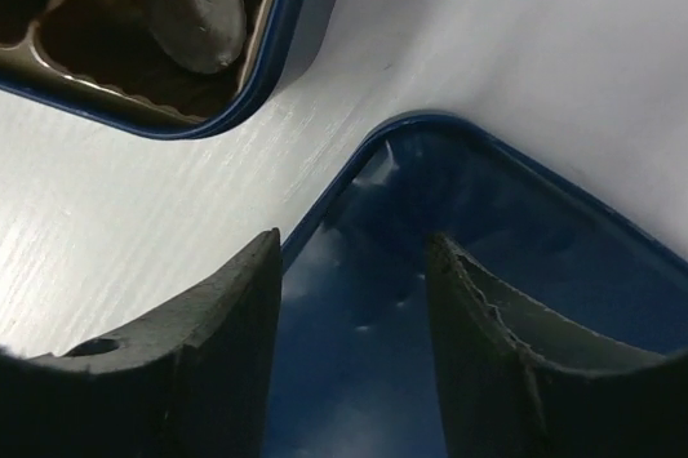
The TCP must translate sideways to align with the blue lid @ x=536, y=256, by 54 mm right.
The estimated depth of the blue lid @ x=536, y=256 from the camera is 165 mm.
